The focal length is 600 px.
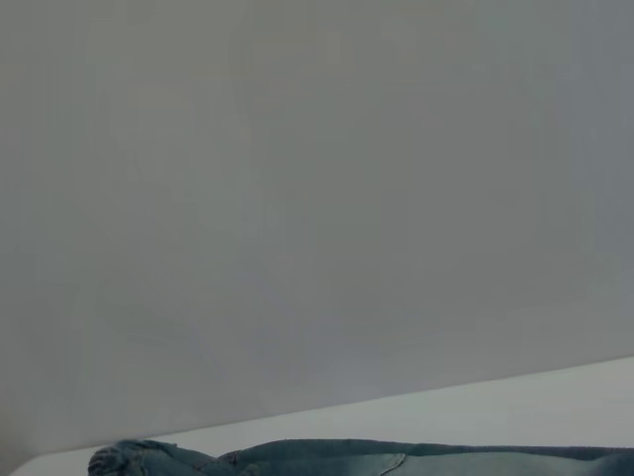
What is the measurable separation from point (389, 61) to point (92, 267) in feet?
1.207

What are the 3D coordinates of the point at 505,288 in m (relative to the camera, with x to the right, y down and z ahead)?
(0.132, 0.035, 0.437)

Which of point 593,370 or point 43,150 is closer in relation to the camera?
point 593,370

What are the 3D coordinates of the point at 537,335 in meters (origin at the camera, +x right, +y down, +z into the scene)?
(0.158, 0.071, 0.447)

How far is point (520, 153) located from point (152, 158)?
291 millimetres

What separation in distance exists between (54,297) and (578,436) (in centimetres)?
51.9

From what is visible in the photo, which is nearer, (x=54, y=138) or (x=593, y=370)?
(x=593, y=370)

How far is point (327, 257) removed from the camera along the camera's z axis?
48.2cm

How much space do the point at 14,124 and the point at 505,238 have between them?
42.9 cm

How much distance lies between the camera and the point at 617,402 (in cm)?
38.7

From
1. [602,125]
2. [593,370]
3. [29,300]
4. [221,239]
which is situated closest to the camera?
[602,125]

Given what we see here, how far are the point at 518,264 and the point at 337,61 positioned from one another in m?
0.188

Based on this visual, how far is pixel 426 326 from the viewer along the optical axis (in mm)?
480

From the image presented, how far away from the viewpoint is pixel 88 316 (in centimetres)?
63.5

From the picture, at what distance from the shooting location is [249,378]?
1.940ft

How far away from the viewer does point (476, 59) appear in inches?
14.44

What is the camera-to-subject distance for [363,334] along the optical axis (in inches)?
20.02

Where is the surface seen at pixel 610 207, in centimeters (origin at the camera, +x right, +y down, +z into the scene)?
(18.1, -2.0, 38.1)

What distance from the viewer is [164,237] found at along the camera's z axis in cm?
53.8

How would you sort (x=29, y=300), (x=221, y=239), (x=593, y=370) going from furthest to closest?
1. (x=29, y=300)
2. (x=221, y=239)
3. (x=593, y=370)

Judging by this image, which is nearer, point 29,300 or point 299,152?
point 299,152

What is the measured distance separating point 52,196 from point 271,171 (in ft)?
0.780

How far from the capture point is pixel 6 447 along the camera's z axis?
2.809ft
